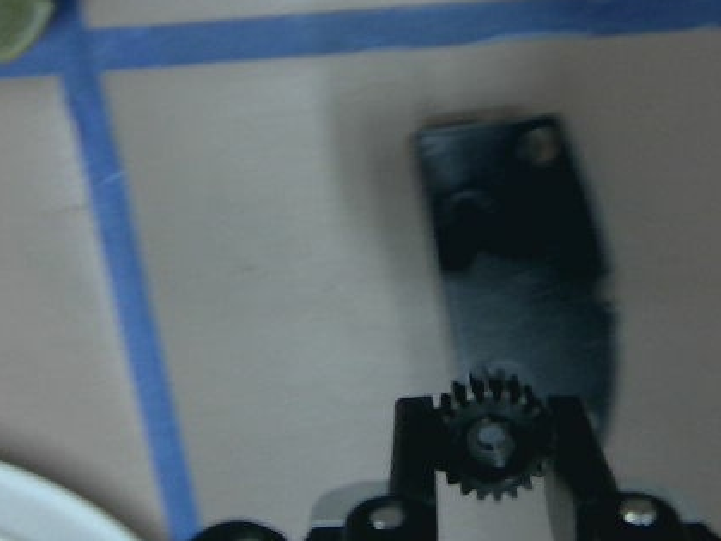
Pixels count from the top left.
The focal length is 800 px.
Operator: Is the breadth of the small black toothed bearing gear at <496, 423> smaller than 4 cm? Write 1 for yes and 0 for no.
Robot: 1
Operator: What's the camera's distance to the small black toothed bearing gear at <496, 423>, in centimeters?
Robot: 14.3 cm.
